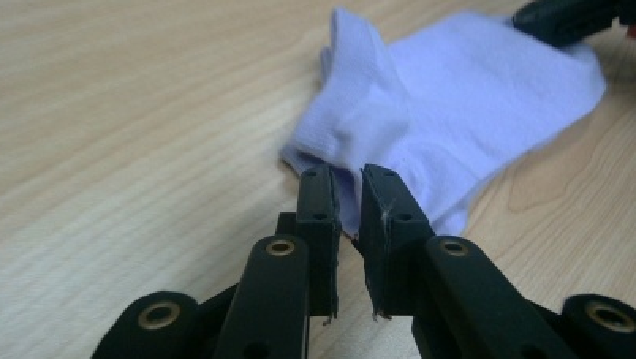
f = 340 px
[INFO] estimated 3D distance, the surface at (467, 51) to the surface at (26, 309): 212 mm.
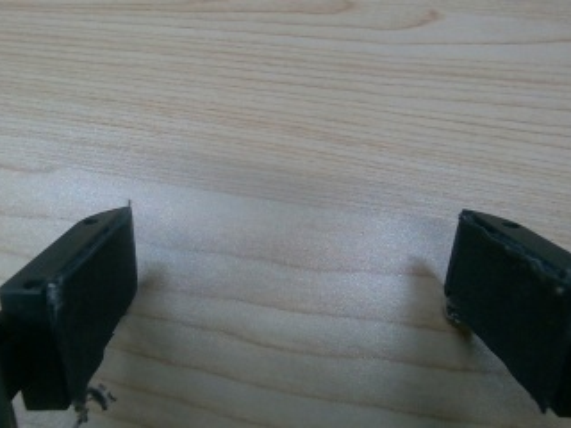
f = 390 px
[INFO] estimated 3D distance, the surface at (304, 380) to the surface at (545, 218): 83 mm.
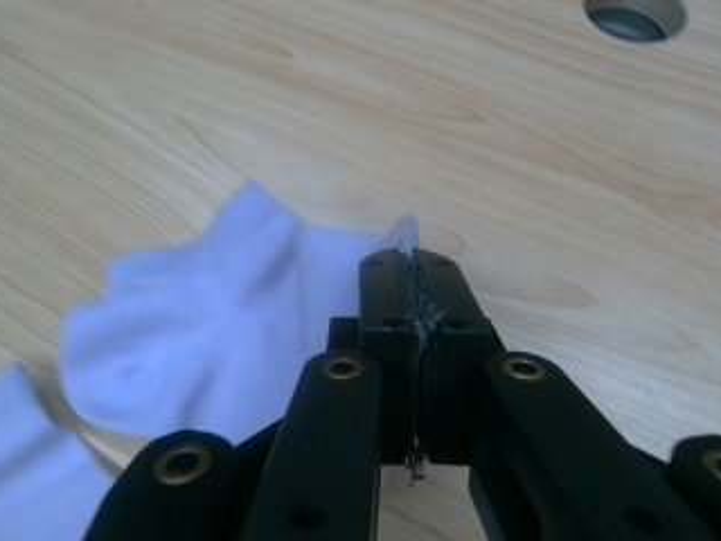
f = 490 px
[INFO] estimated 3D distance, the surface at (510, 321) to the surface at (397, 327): 111 mm.
